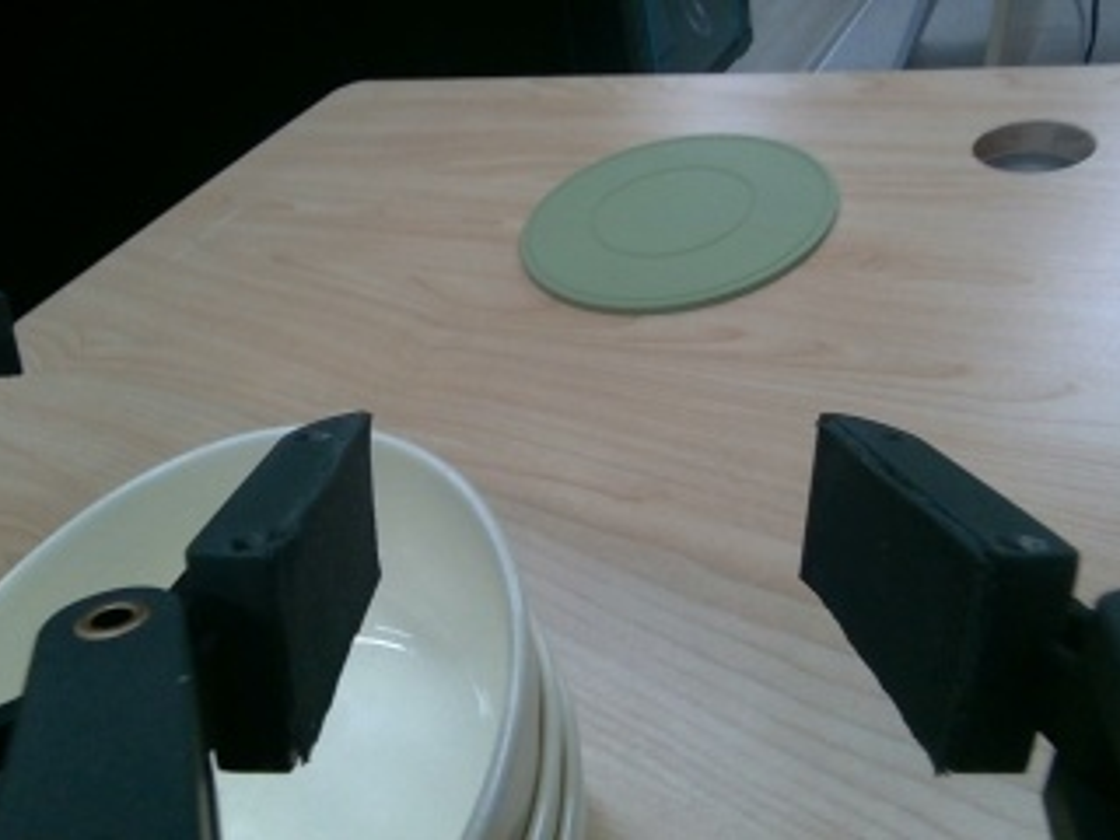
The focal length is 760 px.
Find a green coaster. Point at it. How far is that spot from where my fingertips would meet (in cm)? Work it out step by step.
Where the fingertips would meet: pixel (590, 463), depth ≈ 11.2 cm
Green coaster: pixel (673, 225), depth ≈ 38.0 cm
Forward = object depth − fingertip depth = 38.0 − 11.2 = 26.8 cm
Right of the fingertips ≈ 6.3 cm
Down from the fingertips ≈ -10.3 cm
Straight-line distance = √(forward² + right² + down²) = √(26.8² + 6.3² + (-10.3)²) = 29.4 cm
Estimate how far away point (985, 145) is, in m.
0.377
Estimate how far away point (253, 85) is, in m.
1.175
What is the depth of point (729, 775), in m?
0.200
